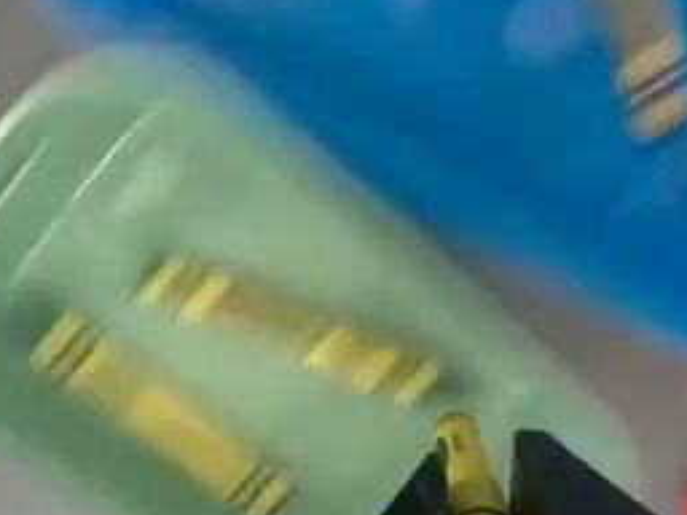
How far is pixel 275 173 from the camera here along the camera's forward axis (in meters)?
0.22

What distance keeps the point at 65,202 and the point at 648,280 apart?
0.14 metres

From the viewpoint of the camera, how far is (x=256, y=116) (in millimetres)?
162

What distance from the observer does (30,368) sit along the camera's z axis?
8.99 inches

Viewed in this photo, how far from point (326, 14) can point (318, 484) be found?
0.417ft

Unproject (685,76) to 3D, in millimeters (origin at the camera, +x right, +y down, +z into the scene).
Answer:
(84, -44, 216)

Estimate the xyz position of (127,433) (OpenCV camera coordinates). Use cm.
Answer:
(-5.9, 4.8, 23.5)

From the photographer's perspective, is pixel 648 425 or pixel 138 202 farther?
pixel 648 425

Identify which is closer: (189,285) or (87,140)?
(87,140)

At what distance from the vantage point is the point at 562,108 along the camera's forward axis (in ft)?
0.72

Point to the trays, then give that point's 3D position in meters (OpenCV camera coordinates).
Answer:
(218, 347), at (-0.034, 0.025, 0.235)

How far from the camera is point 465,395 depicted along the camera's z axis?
9.51 inches

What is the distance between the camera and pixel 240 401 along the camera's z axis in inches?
9.42

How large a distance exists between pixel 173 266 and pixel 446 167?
0.08 m

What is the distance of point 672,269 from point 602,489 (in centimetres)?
12.1

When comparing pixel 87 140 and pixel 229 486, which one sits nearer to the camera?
pixel 87 140

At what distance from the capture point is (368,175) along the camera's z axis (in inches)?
6.55

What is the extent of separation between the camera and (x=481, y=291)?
23.5cm
